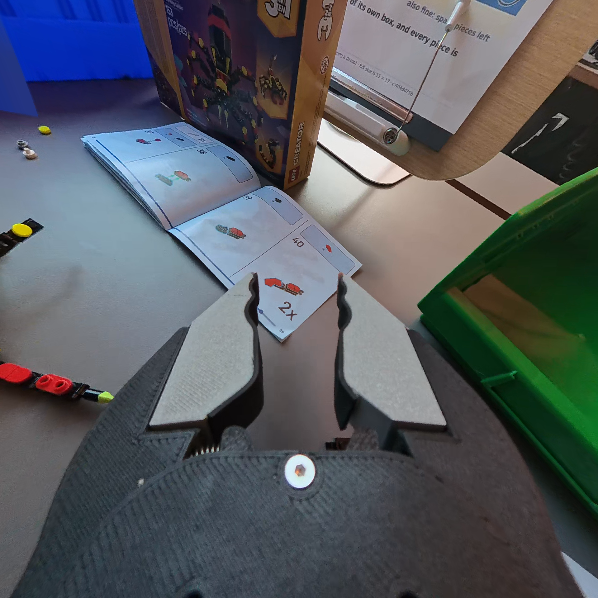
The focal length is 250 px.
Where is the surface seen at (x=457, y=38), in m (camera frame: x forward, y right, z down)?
(0.186, 0.117, -0.194)

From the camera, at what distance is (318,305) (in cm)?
19.7

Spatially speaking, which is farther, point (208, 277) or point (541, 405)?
point (208, 277)

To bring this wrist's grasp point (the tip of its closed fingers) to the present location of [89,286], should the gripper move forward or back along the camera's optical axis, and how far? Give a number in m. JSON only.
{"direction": "forward", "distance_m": 0.019}

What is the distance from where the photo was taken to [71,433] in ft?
0.428

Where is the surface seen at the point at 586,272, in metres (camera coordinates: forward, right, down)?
(0.280, 0.321, -0.029)

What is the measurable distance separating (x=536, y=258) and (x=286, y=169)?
28.7cm

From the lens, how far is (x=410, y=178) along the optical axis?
1.036ft

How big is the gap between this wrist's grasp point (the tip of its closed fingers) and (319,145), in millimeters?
244

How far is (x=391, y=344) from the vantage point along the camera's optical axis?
0.086 m

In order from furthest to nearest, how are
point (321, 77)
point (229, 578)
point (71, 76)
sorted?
point (71, 76) → point (321, 77) → point (229, 578)

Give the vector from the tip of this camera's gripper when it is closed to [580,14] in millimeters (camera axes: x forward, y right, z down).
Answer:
(6, 179, -166)

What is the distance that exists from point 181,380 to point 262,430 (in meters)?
0.093

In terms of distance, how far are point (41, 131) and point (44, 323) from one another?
0.204 meters

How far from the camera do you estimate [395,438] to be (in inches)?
2.47

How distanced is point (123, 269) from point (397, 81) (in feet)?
0.872

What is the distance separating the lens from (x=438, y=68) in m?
0.196

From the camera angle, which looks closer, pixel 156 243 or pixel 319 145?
pixel 156 243

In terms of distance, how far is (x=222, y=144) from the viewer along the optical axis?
0.254 meters

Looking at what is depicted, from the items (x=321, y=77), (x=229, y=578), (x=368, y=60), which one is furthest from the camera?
(x=368, y=60)

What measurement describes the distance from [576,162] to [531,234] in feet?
5.561

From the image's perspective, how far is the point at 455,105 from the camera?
0.198 meters

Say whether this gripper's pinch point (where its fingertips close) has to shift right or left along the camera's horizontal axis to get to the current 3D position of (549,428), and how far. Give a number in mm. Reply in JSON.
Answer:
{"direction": "right", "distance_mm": 138}

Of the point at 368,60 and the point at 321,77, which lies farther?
the point at 368,60

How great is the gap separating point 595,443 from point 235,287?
0.194 m

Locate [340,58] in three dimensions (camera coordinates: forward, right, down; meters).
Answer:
(0.223, 0.037, -0.213)

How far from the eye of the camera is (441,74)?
196mm
